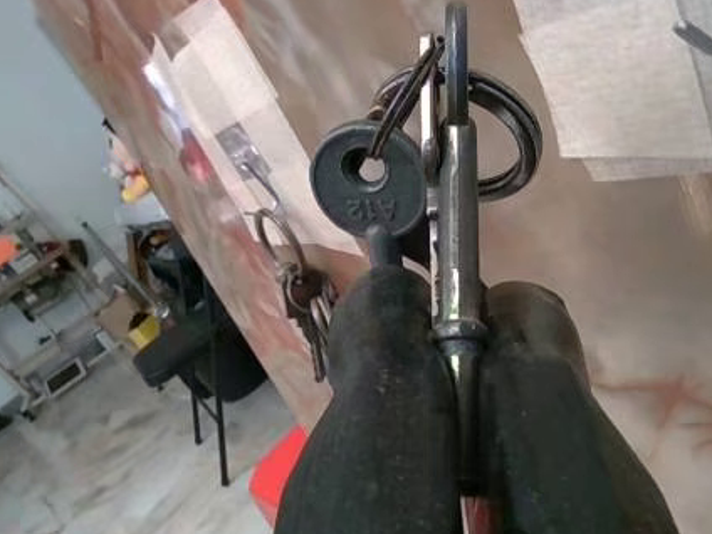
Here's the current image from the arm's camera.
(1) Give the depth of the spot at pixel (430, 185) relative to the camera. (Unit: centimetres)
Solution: 10.0 centimetres or so.
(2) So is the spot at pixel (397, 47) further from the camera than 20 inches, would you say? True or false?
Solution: False
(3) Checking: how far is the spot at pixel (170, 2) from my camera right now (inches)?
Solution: 11.7 inches or so.
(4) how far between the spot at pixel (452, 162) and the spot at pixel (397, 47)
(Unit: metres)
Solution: They're about 0.106 metres apart.
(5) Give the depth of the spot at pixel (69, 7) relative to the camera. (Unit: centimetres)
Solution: The spot at pixel (69, 7) sits about 41.7 centimetres away.
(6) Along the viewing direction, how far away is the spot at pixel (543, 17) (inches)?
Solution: The spot at pixel (543, 17) sits about 5.6 inches away.
